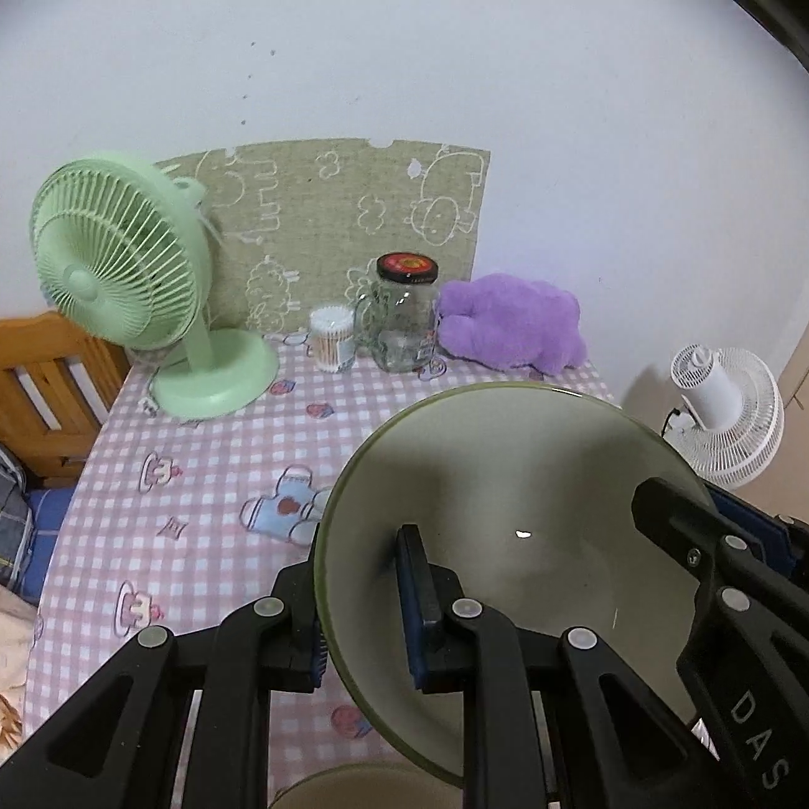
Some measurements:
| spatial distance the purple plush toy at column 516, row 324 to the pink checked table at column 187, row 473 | 44.2 centimetres |
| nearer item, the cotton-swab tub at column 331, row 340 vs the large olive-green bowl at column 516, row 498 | the large olive-green bowl |
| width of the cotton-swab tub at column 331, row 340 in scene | 5.8 centimetres |
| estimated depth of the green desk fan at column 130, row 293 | 26.1 centimetres |
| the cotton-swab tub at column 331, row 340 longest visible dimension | 8.8 centimetres |
